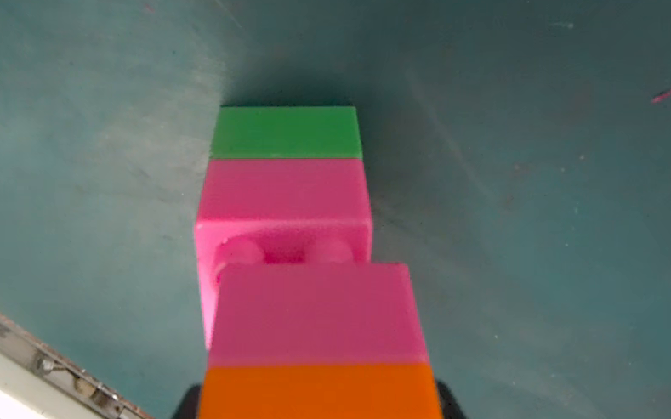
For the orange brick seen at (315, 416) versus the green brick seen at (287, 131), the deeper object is the green brick.
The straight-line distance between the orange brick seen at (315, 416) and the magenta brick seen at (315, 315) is 1.4 centimetres.
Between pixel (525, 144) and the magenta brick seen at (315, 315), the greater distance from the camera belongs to pixel (525, 144).
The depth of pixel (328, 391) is 7.7 centimetres.
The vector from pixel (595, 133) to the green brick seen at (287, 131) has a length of 7.8 centimetres.
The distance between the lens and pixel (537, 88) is 13.7 centimetres.
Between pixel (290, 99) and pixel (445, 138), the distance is 3.9 centimetres.
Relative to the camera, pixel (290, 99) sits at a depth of 13.1 centimetres.
